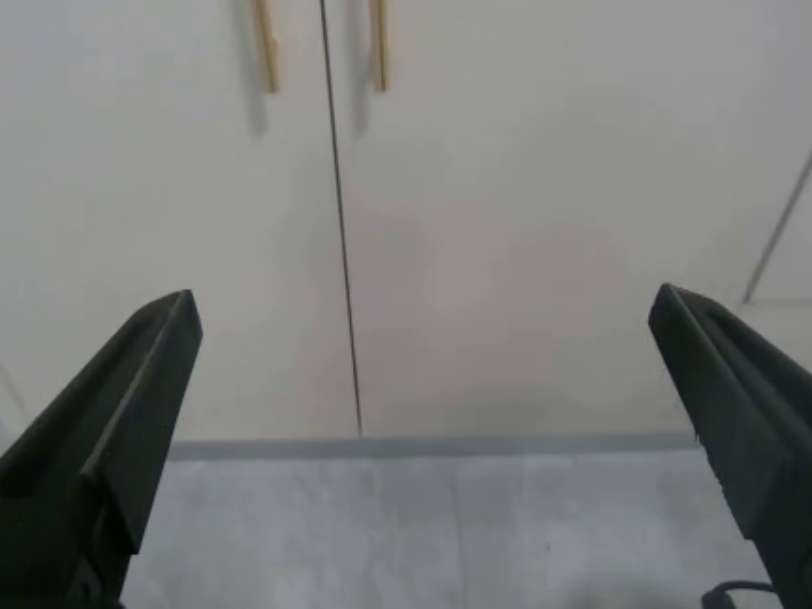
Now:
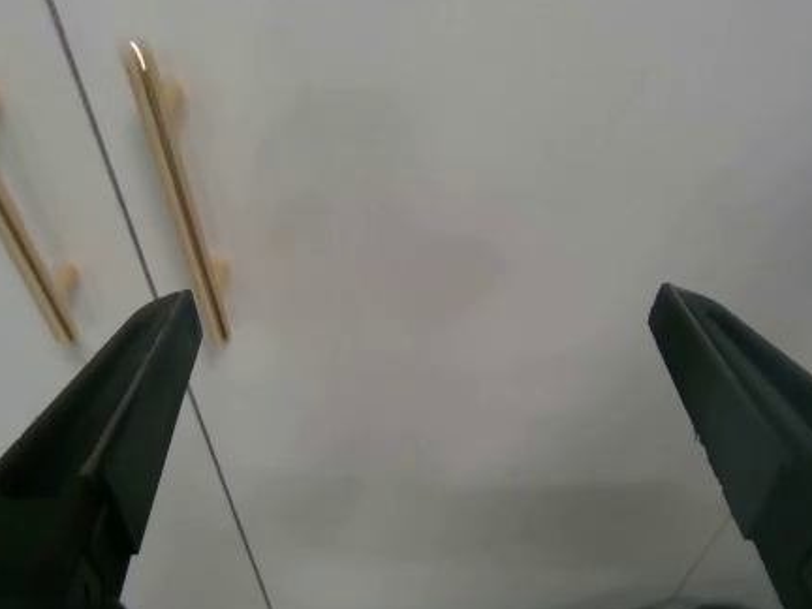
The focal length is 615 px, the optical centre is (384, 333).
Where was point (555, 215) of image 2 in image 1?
[592, 53]
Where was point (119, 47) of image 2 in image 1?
out of view
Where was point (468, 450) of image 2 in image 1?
[522, 251]
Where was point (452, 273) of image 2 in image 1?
[526, 96]
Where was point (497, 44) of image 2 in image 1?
out of view
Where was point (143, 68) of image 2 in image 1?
out of view
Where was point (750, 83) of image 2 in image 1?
out of view
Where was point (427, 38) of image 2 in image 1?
out of view
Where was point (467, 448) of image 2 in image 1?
[521, 250]
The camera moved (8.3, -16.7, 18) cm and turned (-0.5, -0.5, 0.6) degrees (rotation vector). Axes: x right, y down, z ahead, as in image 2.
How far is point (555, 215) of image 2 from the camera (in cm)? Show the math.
Same point in image 1: (592, 53)
Lens distortion: small
Without the rotation = (592, 53) rotated by (0.5, 0.5, -0.6) degrees = (596, 43)
Shift in y = 43 − 215 = -172 px
Pixels from centre = 43 − 333 = -290 px
Depth = (focal length × move down − pixels from centre × move ahead) / shift = (615 × (-16.7) − (-290) × 18) / (-172) = (-10270.5 − (-5220)) / (-172) = -5050.5 / (-172) = 29.4 cm
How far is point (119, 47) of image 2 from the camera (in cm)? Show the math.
Same point in image 1: out of view, so can't triangulate
Depth ≈ 22.8 cm
